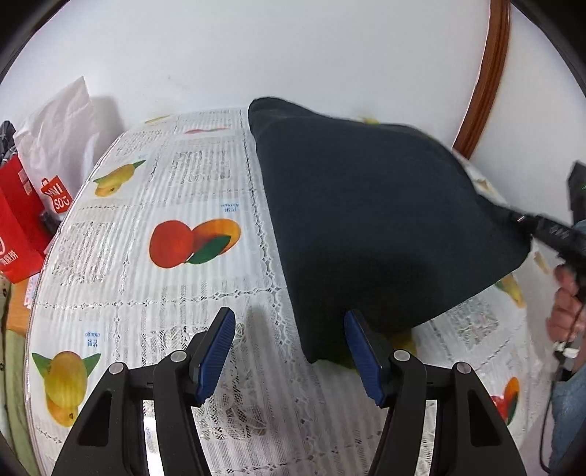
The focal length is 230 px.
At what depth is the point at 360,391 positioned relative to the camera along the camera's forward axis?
0.118 m

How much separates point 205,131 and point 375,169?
11.20 inches

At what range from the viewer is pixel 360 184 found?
158 millimetres

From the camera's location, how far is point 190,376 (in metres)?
0.065

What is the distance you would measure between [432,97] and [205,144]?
0.622 meters

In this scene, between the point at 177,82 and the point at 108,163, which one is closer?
the point at 108,163

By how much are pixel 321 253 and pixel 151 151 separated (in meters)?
0.298

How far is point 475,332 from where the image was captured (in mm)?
148

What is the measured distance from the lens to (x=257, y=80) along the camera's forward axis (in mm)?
360

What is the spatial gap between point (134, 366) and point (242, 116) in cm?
41.8

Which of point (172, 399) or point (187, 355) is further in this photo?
point (187, 355)

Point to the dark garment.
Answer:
(366, 219)

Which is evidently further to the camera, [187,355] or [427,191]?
[427,191]

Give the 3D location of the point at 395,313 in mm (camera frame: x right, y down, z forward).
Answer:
(64, 37, 123)

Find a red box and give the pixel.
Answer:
[22, 219]

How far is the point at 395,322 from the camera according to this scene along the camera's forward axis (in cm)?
12.3

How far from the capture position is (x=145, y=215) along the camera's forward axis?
0.620ft

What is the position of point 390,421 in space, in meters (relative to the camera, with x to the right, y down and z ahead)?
(0.027, 0.045, 0.044)

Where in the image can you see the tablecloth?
(182, 293)

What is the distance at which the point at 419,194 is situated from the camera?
0.528ft

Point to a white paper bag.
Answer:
(62, 124)
